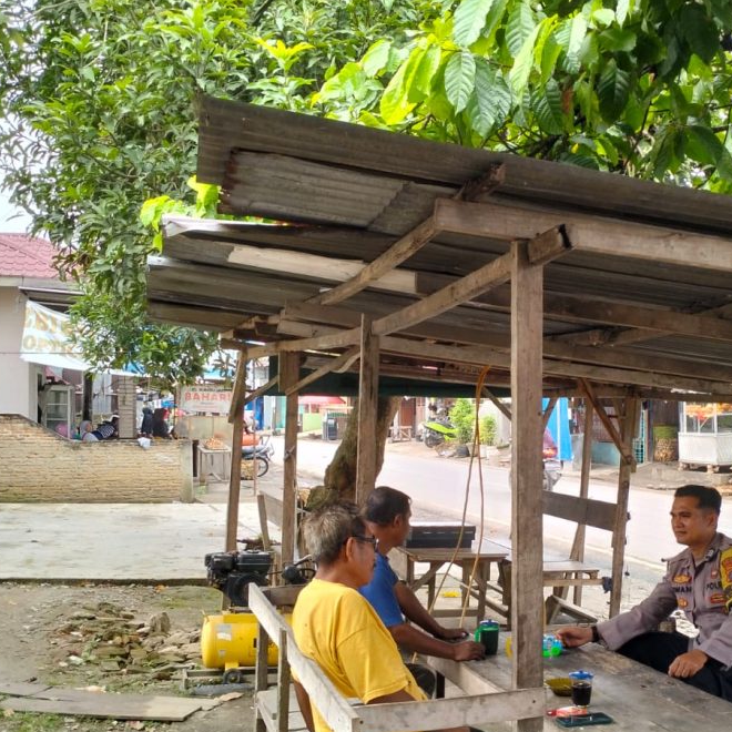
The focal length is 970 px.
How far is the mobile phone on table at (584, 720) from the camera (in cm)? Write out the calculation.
Edges: (555, 721), (611, 716)
Physical size ≈ 21.1 cm
Size in the image = √((611 − 555)² + (721 − 716)²) = 56 px
Distance = focal length × physical size / size in the image = 970 × 21.1 / 56 = 365.5 cm
